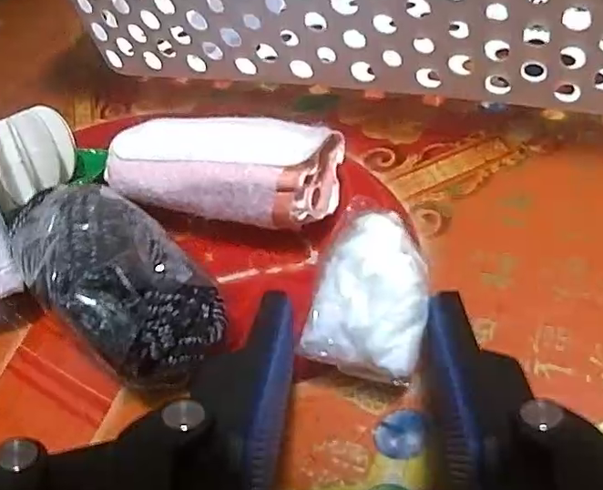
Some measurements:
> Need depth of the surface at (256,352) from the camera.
10.2 centimeters
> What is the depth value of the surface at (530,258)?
15.0 centimeters
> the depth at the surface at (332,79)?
19.1 centimeters
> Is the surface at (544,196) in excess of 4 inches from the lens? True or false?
true
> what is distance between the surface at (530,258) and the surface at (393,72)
7.6 centimeters
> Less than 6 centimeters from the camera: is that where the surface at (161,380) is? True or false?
false
